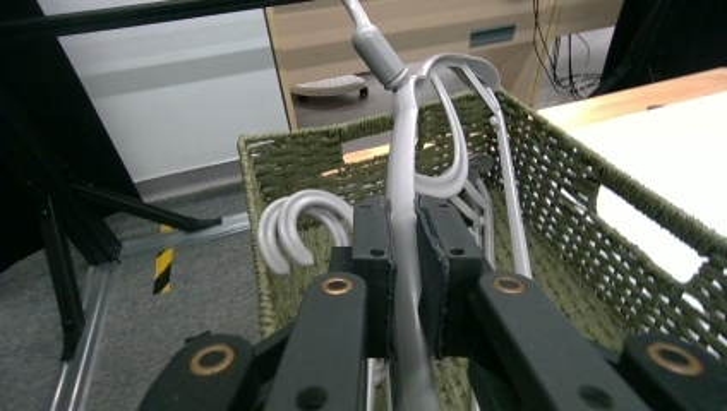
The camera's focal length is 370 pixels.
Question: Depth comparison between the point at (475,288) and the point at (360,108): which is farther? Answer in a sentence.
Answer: Depth comparison of the point at (475,288) and the point at (360,108): the farther is the point at (360,108).

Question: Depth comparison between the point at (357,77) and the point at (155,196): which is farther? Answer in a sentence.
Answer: Depth comparison of the point at (357,77) and the point at (155,196): the farther is the point at (357,77).

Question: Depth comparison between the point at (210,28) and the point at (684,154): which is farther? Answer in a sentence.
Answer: Depth comparison of the point at (210,28) and the point at (684,154): the farther is the point at (210,28).

